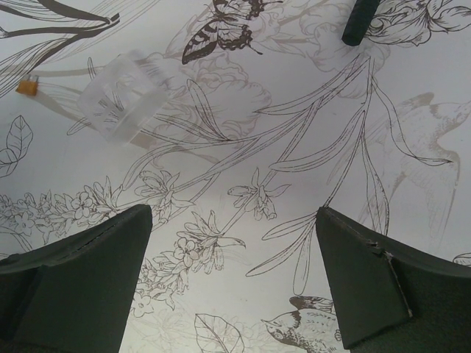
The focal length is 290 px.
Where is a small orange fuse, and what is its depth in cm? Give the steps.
Pixel: (28, 84)
Edges: (26, 94), (29, 75)
Span in pixels = √((29 - 26)² + (94 - 75)²) = 19 px
True span ≈ 1.9 cm
Distance = focal length · true span / span in pixels = 290 · 1.9 / 19 = 29.0 cm
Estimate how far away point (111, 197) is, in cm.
24.1
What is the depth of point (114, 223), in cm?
11.2
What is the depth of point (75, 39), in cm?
26.5
